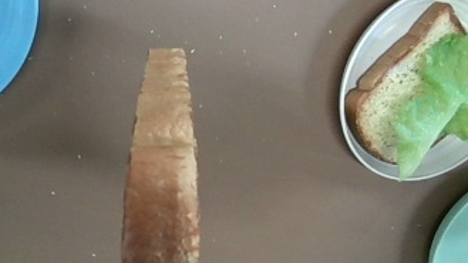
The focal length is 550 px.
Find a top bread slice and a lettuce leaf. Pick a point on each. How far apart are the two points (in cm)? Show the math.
Top bread slice: at (390, 83), depth ≈ 50.0 cm
Lettuce leaf: at (465, 71), depth ≈ 49.4 cm
Offset in the image plane ≈ 6.7 cm
Depth offset = 50.0 − 49.4 = 0.6 cm
Straight-line distance = √(offset in the image plane² + depth offset²) = √(6.7² + 0.6²) = 6.7 cm
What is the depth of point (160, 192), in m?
0.140
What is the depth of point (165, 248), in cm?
13.6
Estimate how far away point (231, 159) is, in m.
0.516
